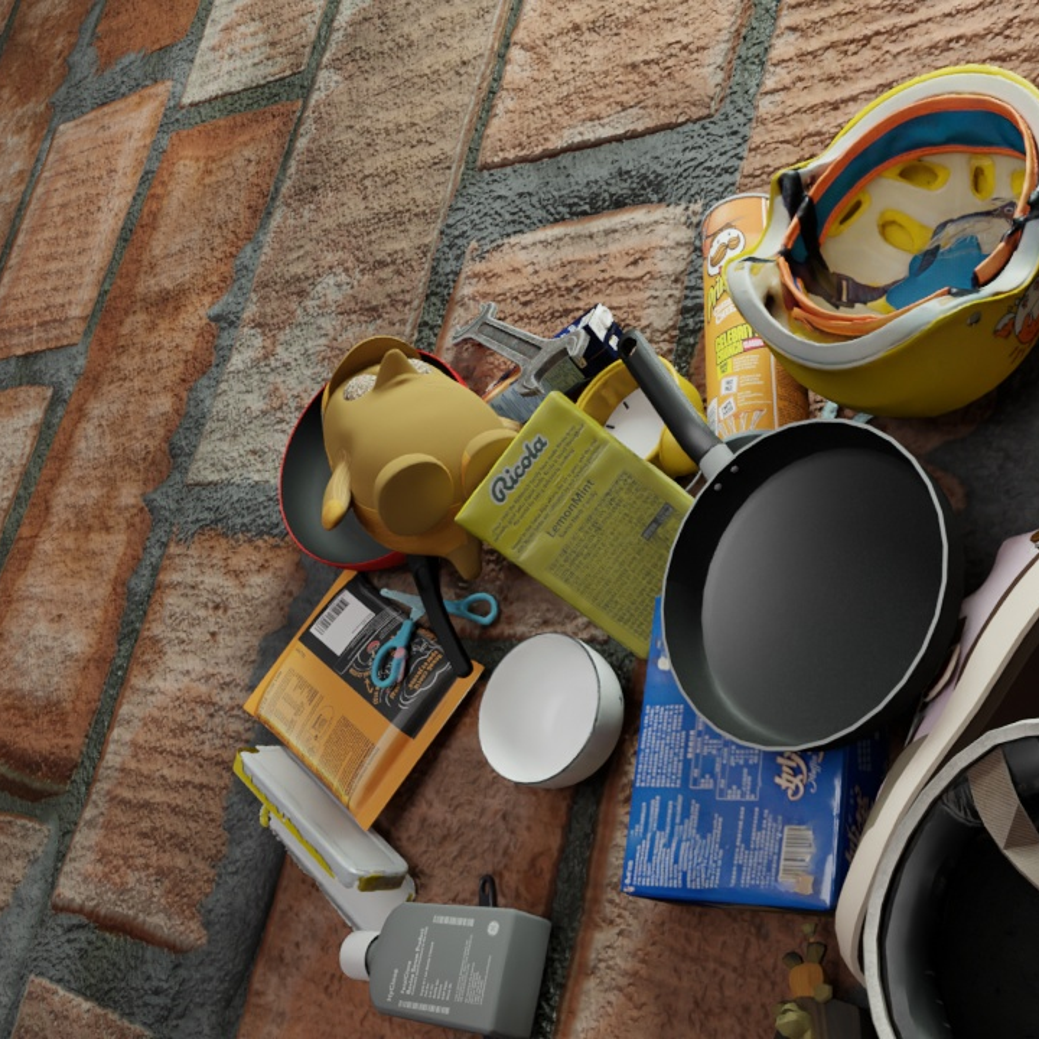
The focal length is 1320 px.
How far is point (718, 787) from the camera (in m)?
0.828
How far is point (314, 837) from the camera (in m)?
1.047
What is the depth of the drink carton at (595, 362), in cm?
111.1
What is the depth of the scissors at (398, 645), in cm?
111.7
